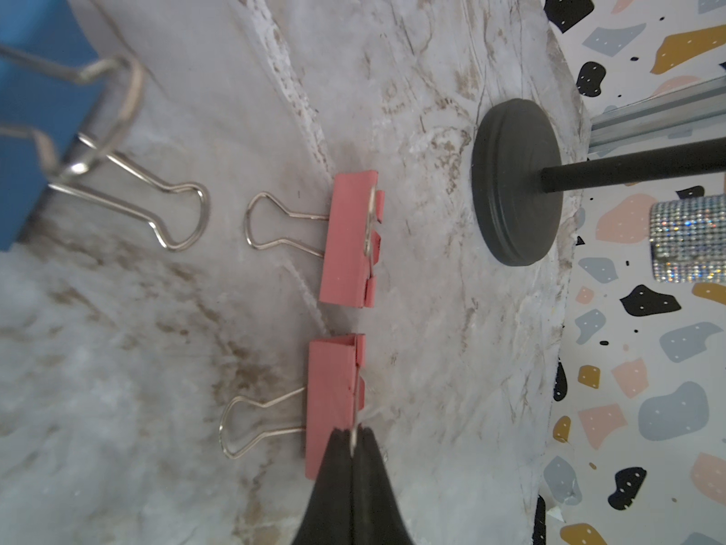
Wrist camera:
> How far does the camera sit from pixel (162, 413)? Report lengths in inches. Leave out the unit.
3.7
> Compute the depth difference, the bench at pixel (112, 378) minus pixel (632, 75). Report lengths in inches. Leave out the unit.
-10.2
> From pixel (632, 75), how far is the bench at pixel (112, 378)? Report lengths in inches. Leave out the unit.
19.9
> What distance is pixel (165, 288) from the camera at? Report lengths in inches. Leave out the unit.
3.7
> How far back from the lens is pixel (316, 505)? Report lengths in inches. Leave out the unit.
2.6
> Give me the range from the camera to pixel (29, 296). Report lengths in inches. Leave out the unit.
2.9
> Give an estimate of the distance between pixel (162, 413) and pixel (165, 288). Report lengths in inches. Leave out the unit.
1.4
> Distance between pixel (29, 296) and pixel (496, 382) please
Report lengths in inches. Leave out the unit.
9.7
